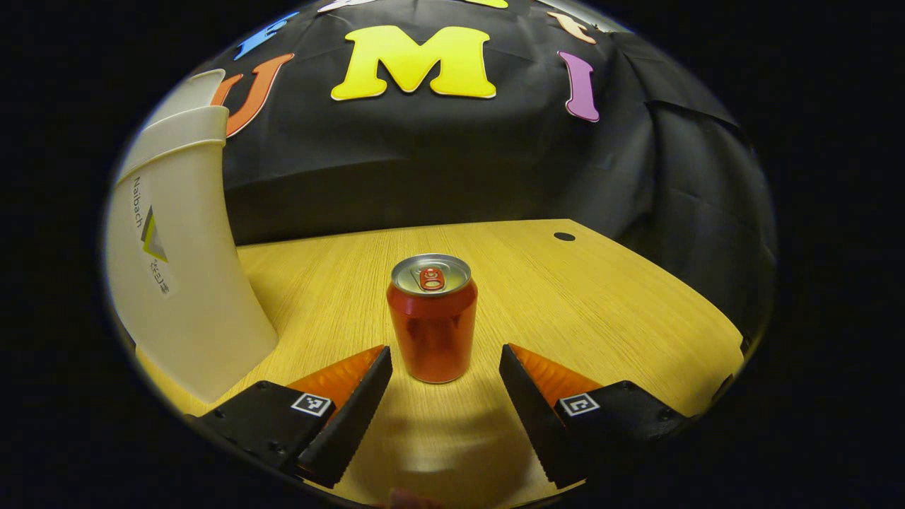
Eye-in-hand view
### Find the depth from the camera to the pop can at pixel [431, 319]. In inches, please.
4.9

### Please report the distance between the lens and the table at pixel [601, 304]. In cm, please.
24.5

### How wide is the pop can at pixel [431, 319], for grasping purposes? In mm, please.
52

